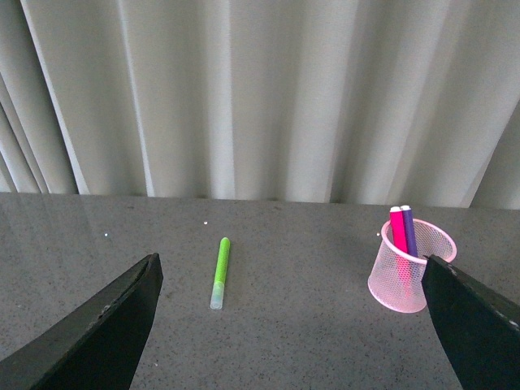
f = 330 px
Camera view: the pink pen left or right of the gripper? Answer: Right
how much further does the gripper need to advance to be level with the pink pen Answer: Approx. 9.9 inches
